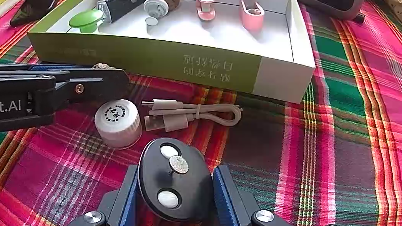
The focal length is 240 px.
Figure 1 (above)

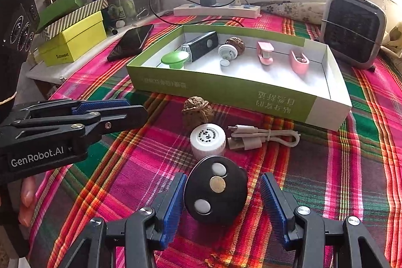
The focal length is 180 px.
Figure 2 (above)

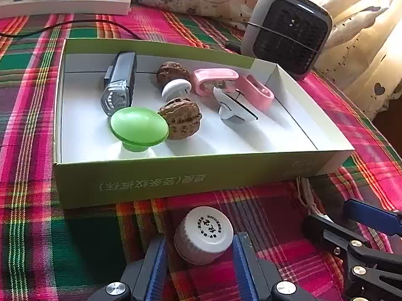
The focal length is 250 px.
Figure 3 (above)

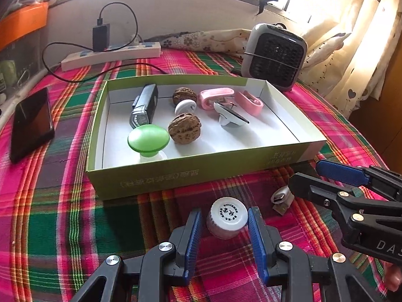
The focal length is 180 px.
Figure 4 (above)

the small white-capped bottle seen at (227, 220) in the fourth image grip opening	3.0cm
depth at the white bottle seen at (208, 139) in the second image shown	13.0cm
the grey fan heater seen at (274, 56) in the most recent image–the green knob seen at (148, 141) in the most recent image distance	29.1cm
